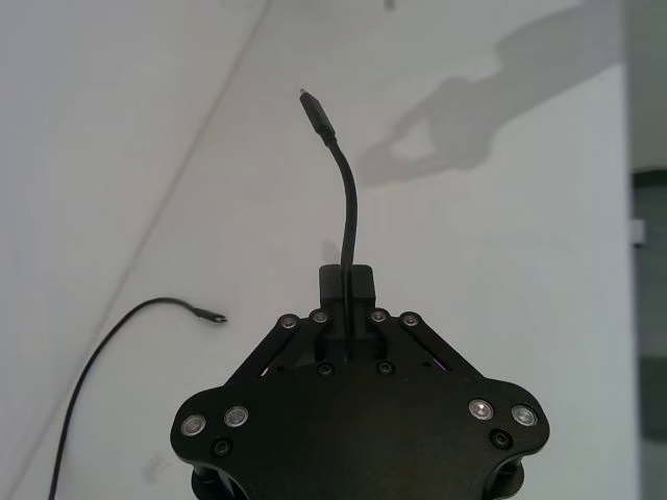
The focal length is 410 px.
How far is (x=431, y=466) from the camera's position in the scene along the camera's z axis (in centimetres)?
8.5

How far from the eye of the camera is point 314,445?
0.291ft

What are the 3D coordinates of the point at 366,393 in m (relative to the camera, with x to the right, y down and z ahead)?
(0.008, 0.035, 0.100)

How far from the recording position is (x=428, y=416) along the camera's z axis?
95 millimetres

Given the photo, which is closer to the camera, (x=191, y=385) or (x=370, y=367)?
(x=370, y=367)

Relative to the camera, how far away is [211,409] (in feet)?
0.33

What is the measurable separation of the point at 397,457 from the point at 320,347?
0.06m

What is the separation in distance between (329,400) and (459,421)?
30mm

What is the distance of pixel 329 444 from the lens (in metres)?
0.09

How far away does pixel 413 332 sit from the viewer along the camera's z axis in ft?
0.46

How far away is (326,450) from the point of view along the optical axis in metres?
0.09

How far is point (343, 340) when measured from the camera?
14.3 cm

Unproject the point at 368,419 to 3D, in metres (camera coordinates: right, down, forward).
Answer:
(0.008, 0.039, 0.094)

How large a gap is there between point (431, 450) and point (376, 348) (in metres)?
0.06

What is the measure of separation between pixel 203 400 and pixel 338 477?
1.56 inches

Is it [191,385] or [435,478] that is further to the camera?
[191,385]
